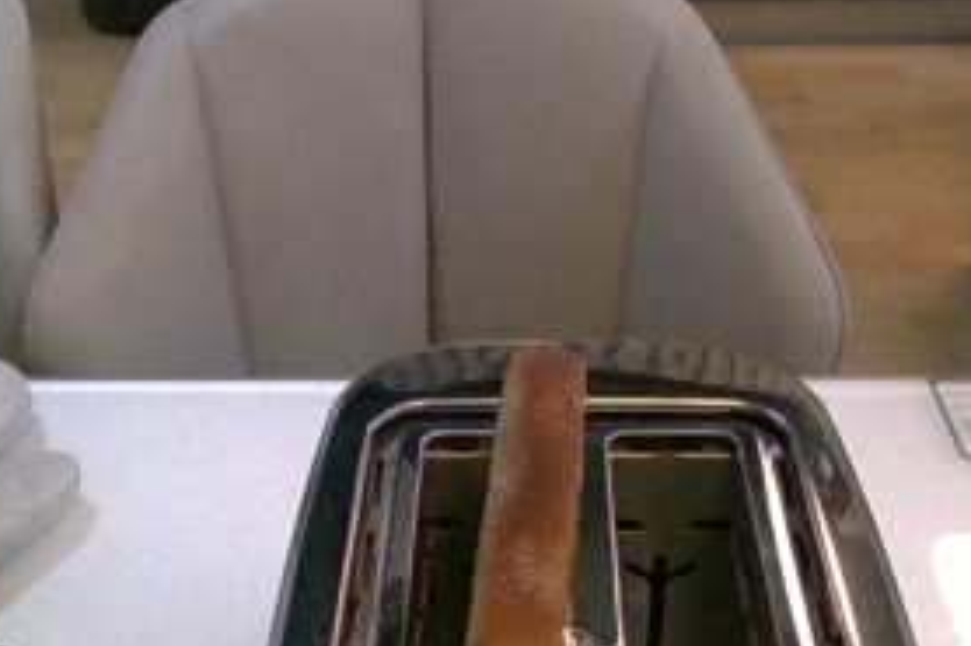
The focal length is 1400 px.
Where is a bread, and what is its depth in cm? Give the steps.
Pixel: (522, 595)
Opposite edges: (472, 585), (569, 598)
Apparent span = sqrt((569 - 472)^2 + (598 - 585)^2) = 98 px
Physical span: about 2.1 cm
Distance from the camera = focal length * physical span / apparent span = 1400 * 2.1 / 98 = 30.0 cm
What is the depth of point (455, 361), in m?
0.428
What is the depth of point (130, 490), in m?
0.695
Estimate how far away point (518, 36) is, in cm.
89.7
